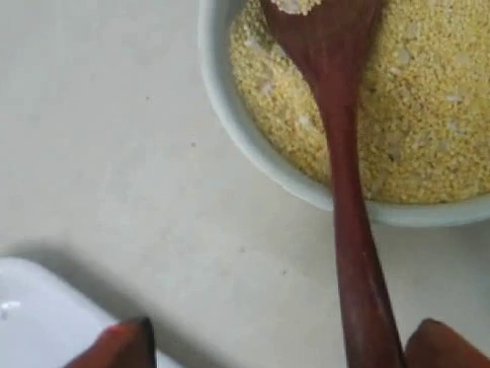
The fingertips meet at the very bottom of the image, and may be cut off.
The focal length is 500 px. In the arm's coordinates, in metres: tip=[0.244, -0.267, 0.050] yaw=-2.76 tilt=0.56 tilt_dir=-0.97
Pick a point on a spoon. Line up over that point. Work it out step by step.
Spoon: pixel (359, 275)
Going straight down, the gripper lands at: (308, 341)
Error right in the image ≈ 0.017 m
Error up in the image ≈ 0.018 m
Image right, in the arm's axes = (cos(yaw), sin(yaw)) = (cos(-2.76), sin(-2.76)) = (-0.928, -0.372)
Image up, in the arm's axes = (-sin(yaw), cos(yaw)) = (0.372, -0.928)
Move = error right × image right + error up × image up = 0.017 × (-0.928, -0.372) + 0.018 × (0.372, -0.928) = (-0.009, -0.023) m
Target = tip + move = (0.244, -0.267) + (-0.009, -0.023) = (0.235, -0.290) m
Distance to move = √((-0.009)² + (-0.023)²) = 0.025 m
Already lined up (within 0.02 m)? 0.025 ≥ 0.02, so no
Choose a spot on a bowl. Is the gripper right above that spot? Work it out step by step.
Bowl: pixel (264, 152)
Going straight down, the gripper lands at: (308, 341)
Error right in the image ≈ -0.008 m
Error up in the image ≈ 0.054 m
Image right, in the arm's axes = (cos(yaw), sin(yaw)) = (cos(-2.76), sin(-2.76)) = (-0.928, -0.372)
Image up, in the arm's axes = (-sin(yaw), cos(yaw)) = (0.372, -0.928)
Move = error right × image right + error up × image up = -0.008 × (-0.928, -0.372) + 0.054 × (0.372, -0.928) = (0.028, -0.047) m
Target = tip + move = (0.244, -0.267) + (0.028, -0.047) = (0.272, -0.314) m
Distance to move = √(0.028² + (-0.047)²) = 0.055 m
Lined up (within 0.02 m)? 0.055 ≥ 0.02, so no
